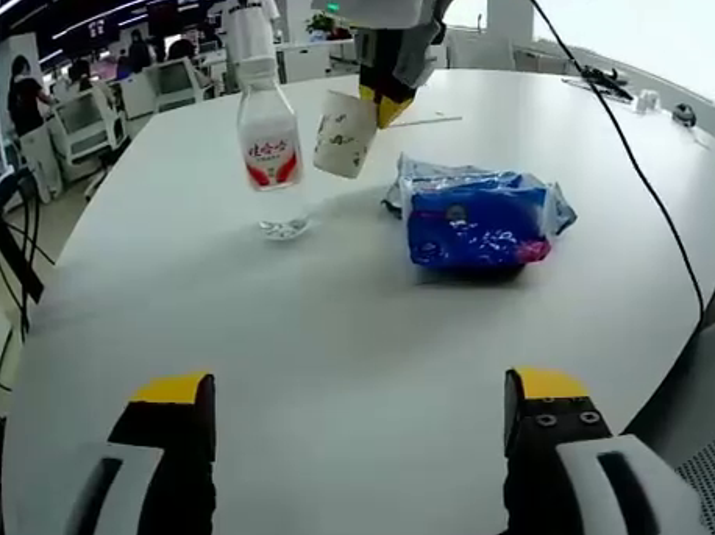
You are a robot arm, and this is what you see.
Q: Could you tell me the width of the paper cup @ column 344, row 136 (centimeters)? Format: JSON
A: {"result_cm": 5.4}
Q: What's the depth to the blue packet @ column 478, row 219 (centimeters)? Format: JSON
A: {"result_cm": 28.2}
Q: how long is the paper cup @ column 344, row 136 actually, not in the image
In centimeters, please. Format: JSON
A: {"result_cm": 8.1}
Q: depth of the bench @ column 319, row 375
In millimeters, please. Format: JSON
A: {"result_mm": 206}
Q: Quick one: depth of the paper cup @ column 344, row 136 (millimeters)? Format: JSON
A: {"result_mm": 311}
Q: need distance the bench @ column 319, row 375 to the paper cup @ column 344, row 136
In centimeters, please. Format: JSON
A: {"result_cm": 21.6}
